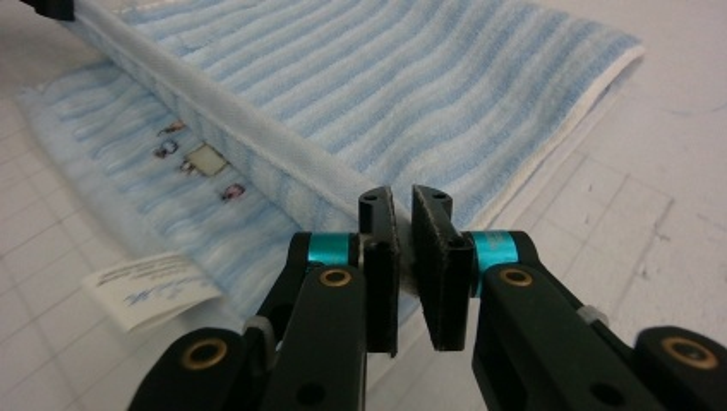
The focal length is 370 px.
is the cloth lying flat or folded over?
It's folded over, with part of it lying underneath.
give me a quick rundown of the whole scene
A black two-fingered gripper is at the edge of a blue and white striped cloth on a pale, grid-marked surface. The cloth is folded over, with a small embroidered design and a white tag showing on the lower part. Another dark object touches the cloth at the top left.
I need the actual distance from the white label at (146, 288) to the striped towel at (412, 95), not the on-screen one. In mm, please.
161
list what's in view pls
A blue and white striped towel with a white tag, a black gripper with teal bands, and a pale surface marked with grid lines.
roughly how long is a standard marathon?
A marathon is about 42.2 km long.
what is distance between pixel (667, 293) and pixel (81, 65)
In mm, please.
328
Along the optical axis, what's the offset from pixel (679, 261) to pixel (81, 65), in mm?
87
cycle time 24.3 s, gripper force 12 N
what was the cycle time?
The cycle time was 24.3 s.
